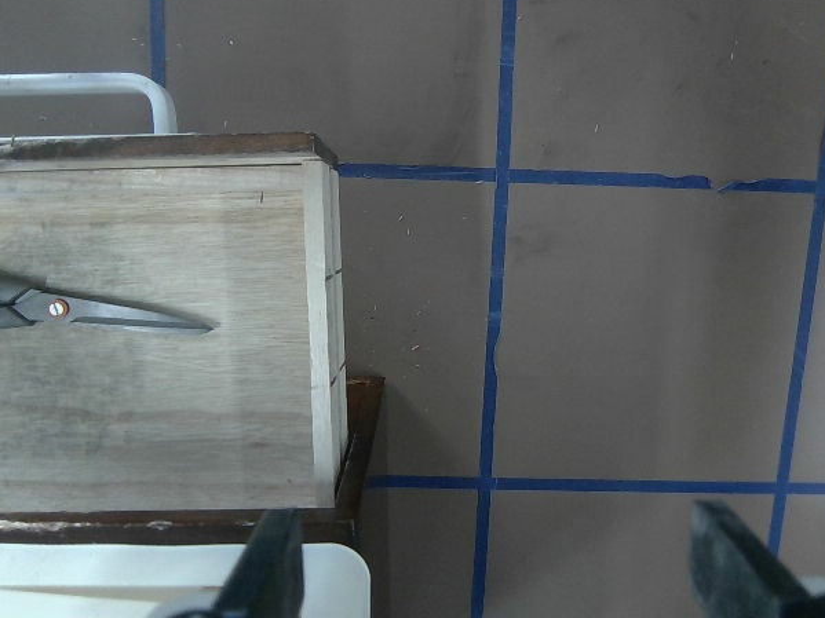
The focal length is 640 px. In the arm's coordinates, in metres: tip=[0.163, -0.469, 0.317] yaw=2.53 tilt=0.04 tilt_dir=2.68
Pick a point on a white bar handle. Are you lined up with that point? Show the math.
White bar handle: at (65, 81)
Where the gripper would land: (447, 325)
Offset right in the picture: about -0.185 m
Offset up in the picture: about 0.147 m
Picture right, in the arm's axes = (cos(yaw), sin(yaw)) = (cos(2.53), sin(2.53)) = (-0.819, 0.574)
Picture up, in the arm's axes = (-sin(yaw), cos(yaw)) = (-0.574, -0.819)
Move = offset right * picture right + offset up * picture up = -0.185 * (-0.819, 0.574) + 0.147 * (-0.574, -0.819) = (0.067, -0.227) m
Goal = tip + move = (0.163, -0.469) + (0.067, -0.227) = (0.230, -0.696) m
Length of the move = sqrt(0.067^2 + (-0.227)^2) = 0.237 m
Lined up (within 0.02 m)? 0.237 >= 0.02, so no
